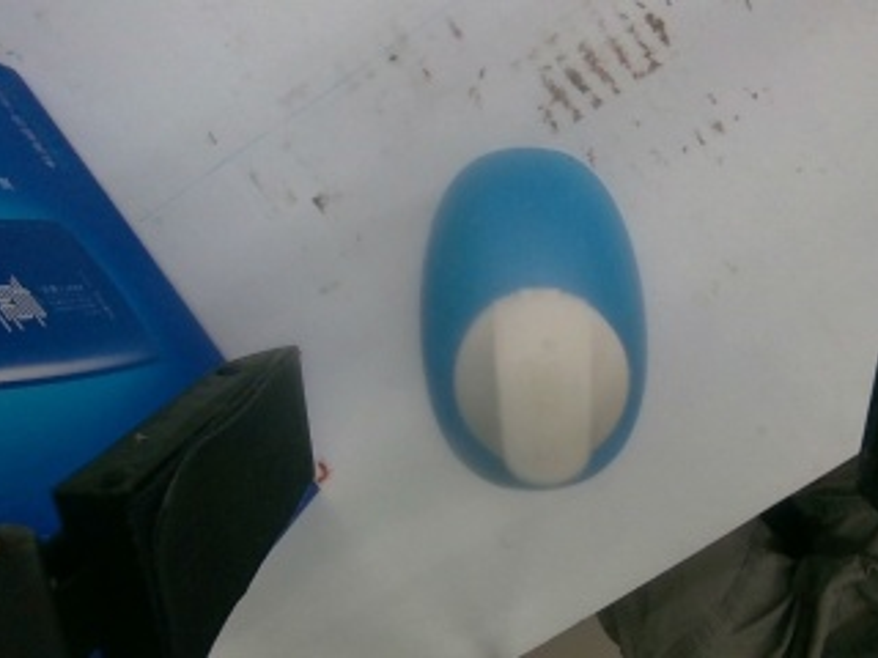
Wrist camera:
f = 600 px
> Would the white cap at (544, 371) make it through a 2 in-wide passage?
yes
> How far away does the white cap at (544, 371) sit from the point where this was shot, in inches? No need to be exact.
4 in
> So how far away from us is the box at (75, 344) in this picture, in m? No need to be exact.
0.21 m
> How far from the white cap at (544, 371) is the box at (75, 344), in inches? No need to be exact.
8 in
